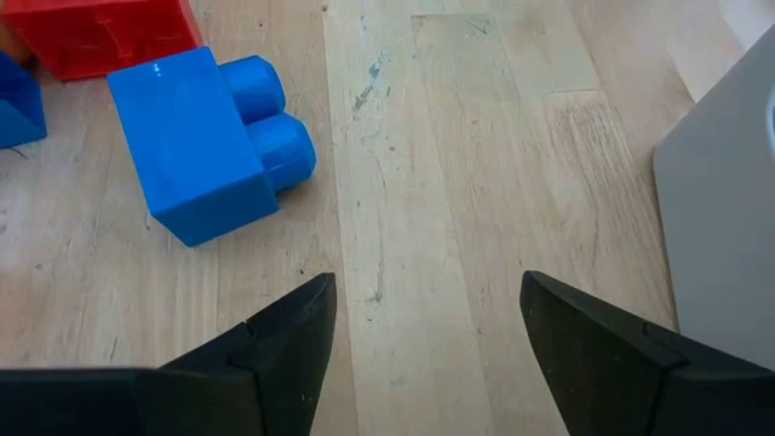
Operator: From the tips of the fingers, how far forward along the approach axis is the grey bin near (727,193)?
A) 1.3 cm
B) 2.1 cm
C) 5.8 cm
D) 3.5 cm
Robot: D
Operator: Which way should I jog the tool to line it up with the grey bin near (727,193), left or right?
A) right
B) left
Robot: A
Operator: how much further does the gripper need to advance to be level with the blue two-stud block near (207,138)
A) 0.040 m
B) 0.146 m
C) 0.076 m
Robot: A
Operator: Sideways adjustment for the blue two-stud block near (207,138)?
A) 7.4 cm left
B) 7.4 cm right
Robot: A
